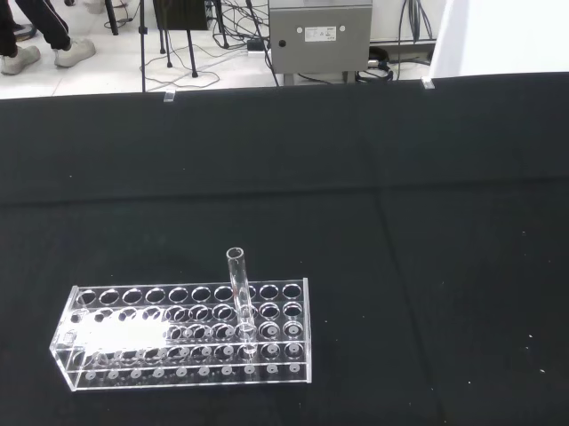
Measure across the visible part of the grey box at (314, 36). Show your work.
Physical size ≈ 37.9 cm
Edge pixels: (270, 36), (369, 36)
Size in pixels = 369 − 270 = 99 px
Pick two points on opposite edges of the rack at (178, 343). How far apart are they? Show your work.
Physical size ≈ 10.4 cm
Edge pixels: (178, 284), (181, 385)
Size in pixels = √((181 − 178)² + (385 − 284)²) = 101 px
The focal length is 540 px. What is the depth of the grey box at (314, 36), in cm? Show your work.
Distance from the camera = focal length × physical size / size in pixels = 540 × 37.9 / 99 = 206.7 cm
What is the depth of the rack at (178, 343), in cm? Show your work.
Distance from the camera = focal length × physical size / size in pixels = 540 × 10.4 / 101 = 55.6 cm
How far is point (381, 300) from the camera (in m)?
0.646
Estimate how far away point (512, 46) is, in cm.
145.2
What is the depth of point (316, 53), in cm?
210.8
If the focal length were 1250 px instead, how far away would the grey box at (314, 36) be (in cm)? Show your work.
Distance from the camera = focal length × physical size / size in pixels = 1250 × 37.9 / 99 = 478.5 cm
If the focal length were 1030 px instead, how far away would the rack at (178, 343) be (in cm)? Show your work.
Distance from the camera = focal length × physical size / size in pixels = 1030 × 10.4 / 101 = 106.1 cm
